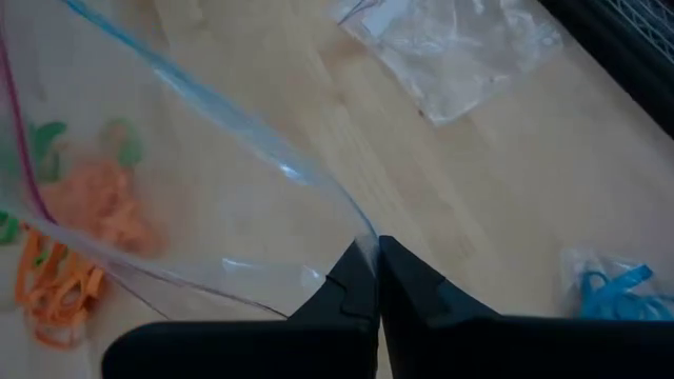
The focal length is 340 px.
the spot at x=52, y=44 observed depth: 35.9 centimetres
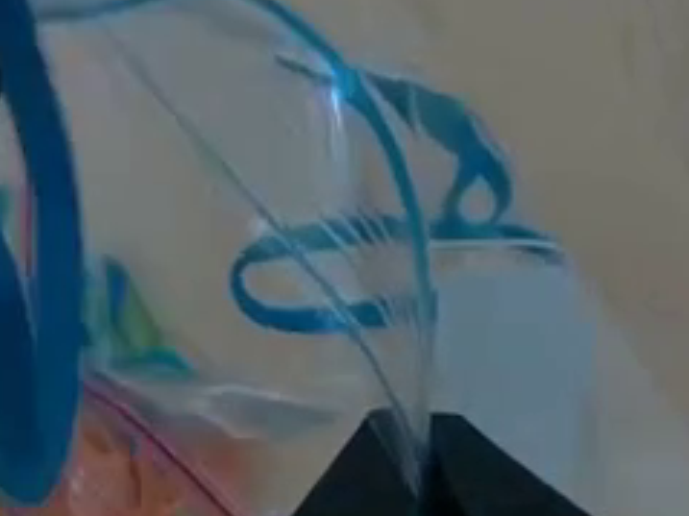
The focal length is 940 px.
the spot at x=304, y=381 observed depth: 27.3 centimetres
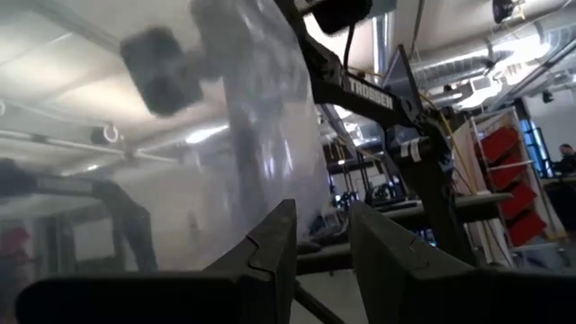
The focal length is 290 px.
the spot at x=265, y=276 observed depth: 5.6 centimetres
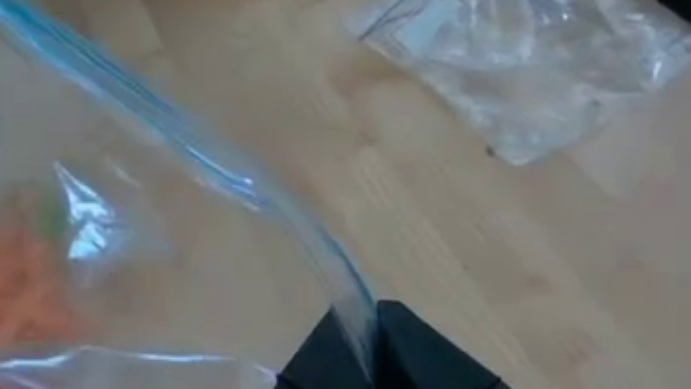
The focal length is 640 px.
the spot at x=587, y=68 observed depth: 39.5 centimetres
